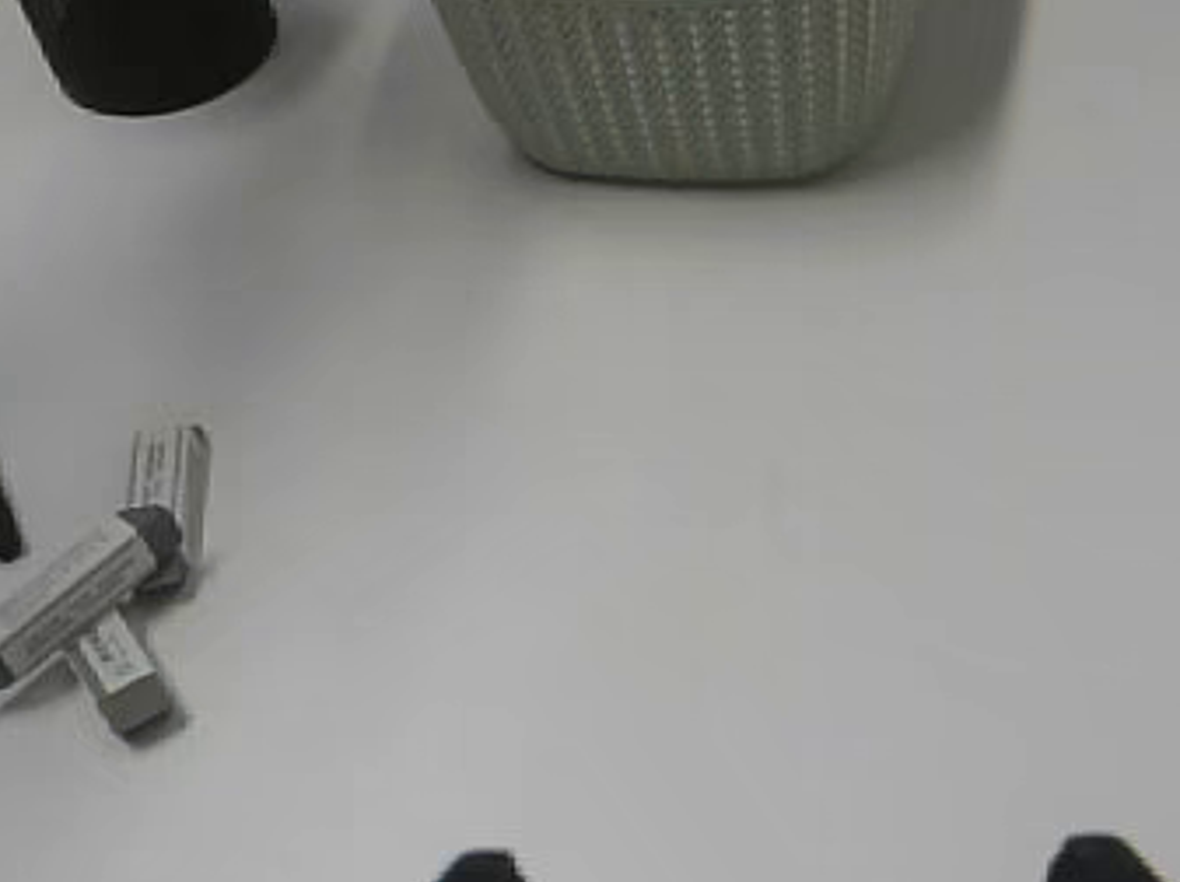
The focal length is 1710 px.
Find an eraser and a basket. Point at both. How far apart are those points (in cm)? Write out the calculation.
Eraser: at (120, 673), depth ≈ 42.3 cm
Basket: at (758, 71), depth ≈ 49.1 cm
Difference in the image plane ≈ 22.9 cm
Depth difference = 49.1 - 42.3 = 6.8 cm
Straight-line distance = √(difference in the image plane² + depth difference²) = √(22.9² + 6.8²) = 23.9 cm
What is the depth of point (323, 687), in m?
0.430
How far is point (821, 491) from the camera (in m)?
0.457
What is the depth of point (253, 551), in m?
0.460
